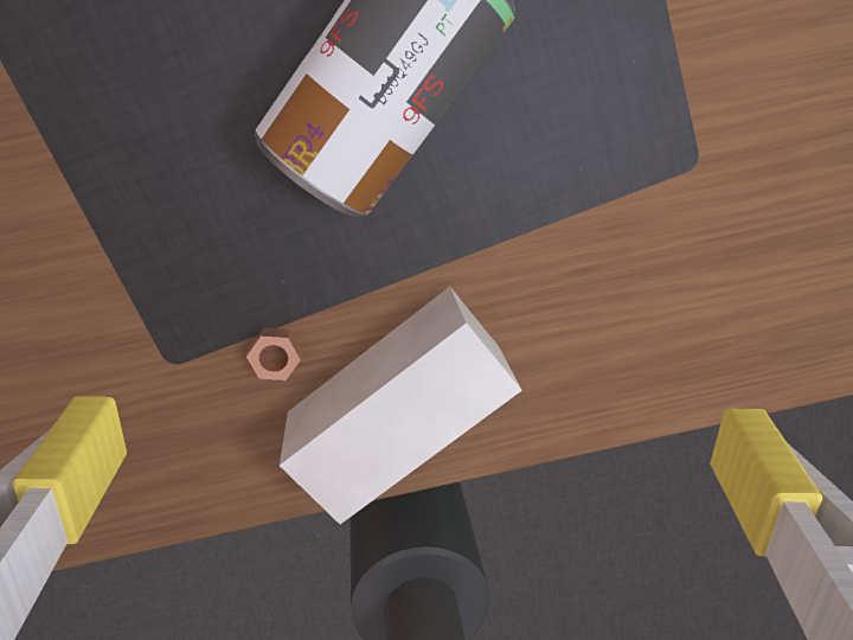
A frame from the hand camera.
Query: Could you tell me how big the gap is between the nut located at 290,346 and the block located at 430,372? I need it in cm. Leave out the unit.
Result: 2.0
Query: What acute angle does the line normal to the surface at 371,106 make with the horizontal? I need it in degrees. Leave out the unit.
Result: 87
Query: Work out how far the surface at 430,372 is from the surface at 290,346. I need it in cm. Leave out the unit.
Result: 8.7
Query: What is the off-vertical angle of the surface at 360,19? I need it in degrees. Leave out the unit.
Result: 47
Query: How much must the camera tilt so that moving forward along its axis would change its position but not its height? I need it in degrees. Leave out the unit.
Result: 69
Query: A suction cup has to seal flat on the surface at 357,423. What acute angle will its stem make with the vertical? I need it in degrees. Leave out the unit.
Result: 0
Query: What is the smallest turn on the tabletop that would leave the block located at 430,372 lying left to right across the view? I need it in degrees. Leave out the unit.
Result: 38
